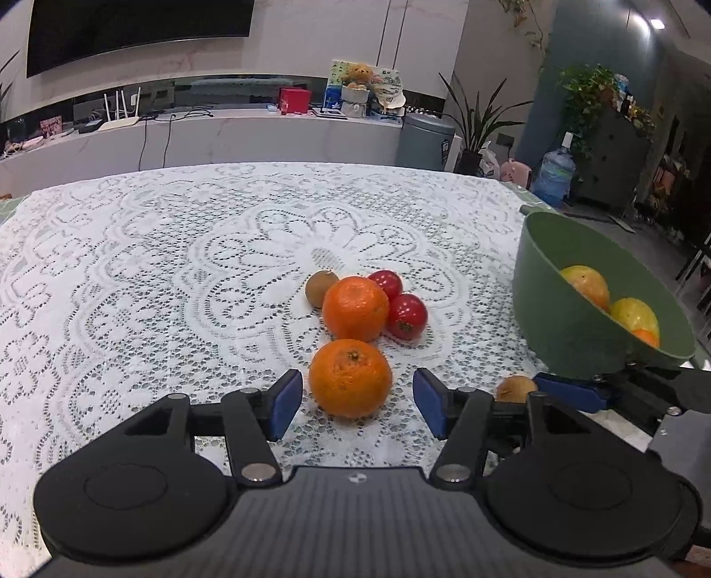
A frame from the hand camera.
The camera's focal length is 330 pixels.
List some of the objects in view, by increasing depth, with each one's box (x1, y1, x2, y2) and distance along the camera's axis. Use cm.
- green bowl: [513, 212, 695, 379]; 18.2 cm
- red cherry: [387, 293, 428, 340]; 21.7 cm
- red cherry: [368, 270, 403, 301]; 24.0 cm
- white router: [98, 87, 140, 131]; 107.5 cm
- red box: [279, 88, 311, 115]; 137.0 cm
- gray trash can: [395, 113, 455, 171]; 138.2 cm
- teddy bear: [344, 63, 373, 85]; 143.5 cm
- green potted plant: [560, 64, 615, 163]; 168.1 cm
- green potted plant: [439, 73, 533, 175]; 171.8 cm
- blue water bottle: [531, 132, 576, 208]; 201.8 cm

